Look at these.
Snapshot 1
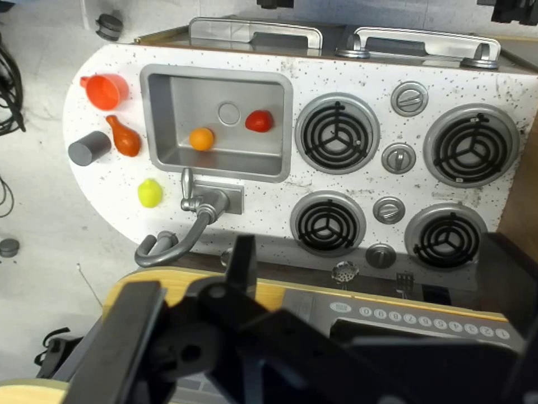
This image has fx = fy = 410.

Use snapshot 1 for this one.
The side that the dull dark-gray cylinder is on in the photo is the left.
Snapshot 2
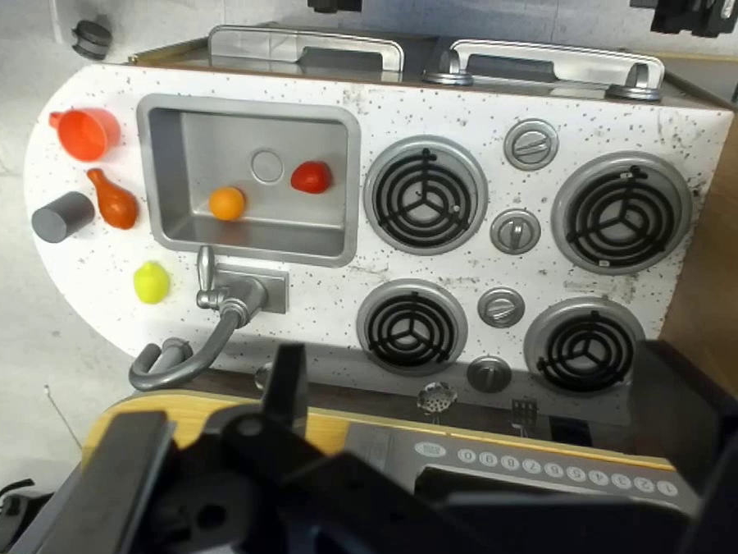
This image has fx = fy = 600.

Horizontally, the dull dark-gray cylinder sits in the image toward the left.
